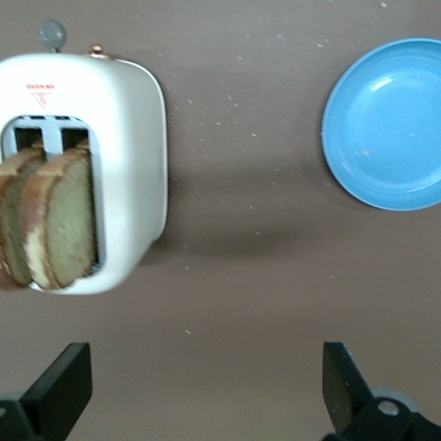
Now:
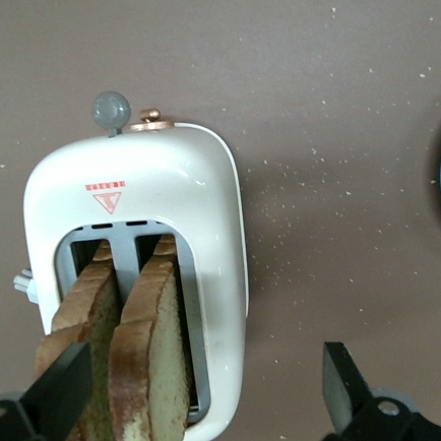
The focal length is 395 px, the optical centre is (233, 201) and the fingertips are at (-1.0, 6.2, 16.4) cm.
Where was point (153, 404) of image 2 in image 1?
[52, 231]
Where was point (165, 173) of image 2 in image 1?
[84, 83]
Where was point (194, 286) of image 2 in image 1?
[99, 168]
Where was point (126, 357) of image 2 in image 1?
[33, 191]
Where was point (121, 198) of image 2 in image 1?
[51, 97]
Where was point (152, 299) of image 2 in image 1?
[61, 164]
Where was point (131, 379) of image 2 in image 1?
[34, 204]
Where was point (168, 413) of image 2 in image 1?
[67, 249]
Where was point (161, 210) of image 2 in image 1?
[79, 110]
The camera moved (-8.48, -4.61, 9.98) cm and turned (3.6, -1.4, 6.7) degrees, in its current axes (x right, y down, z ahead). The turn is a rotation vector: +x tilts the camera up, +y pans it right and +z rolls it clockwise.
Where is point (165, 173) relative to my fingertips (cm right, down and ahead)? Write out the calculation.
Same point in image 1: (84, 83)
Lens distortion: small
Without the rotation = (84, 83) rotated by (-3.6, 1.4, -6.7) degrees = (86, 128)
Disparity in x = 86 - 165 = -79 px
Pixels from centre = 86 - 233 = -147 px
Depth = (focal length * move right - pixels from centre * move ahead) / disparity = (395 * (-8.48) - (-147) * 9.98) / (-79) = (-3349.6 - (-1467.06)) / (-79) = -1882.54 / (-79) = 23.8 cm
Right of the camera = (x - centre x) * depth / focal length = (165 - 233) * 23.8 / 395 = -4.1 cm
Down from the camera = (y - centre y) * depth / focal length = (173 - 201) * 23.8 / 395 = -1.7 cm
From the fingertips = (right, down, depth) - fingertips = (-4.1, -1.7, 23.8) - (-1.0, 6.2, 16.4) = (-3.1, -7.9, 7.4) cm
Would the fingertips close on that exact spot? no
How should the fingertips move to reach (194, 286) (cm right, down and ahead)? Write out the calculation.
Same point in image 1: (99, 168)
Lens distortion: small
Without the rotation = (99, 168) rotated by (-3.6, 1.4, -6.7) degrees = (108, 208)
Disparity in x = 108 - 194 = -86 px
Pixels from centre = 108 - 233 = -125 px
Depth = (focal length * move right - pixels from centre * move ahead) / disparity = (395 * (-8.48) - (-125) * 9.98) / (-86) = (-3349.6 - (-1247.5)) / (-86) = -2102.1 / (-86) = 24.4 cm
Right of the camera = (x - centre x) * depth / focal length = (194 - 233) * 24.4 / 395 = -2.4 cm
Down from the camera = (y - centre y) * depth / focal length = (286 - 201) * 24.4 / 395 = 5.3 cm
From the fingertips = (right, down, depth) - fingertips = (-2.4, 5.3, 24.4) - (-1.0, 6.2, 16.4) = (-1.4, -0.9, 8.0) cm
Would the fingertips close on that exact spot? no
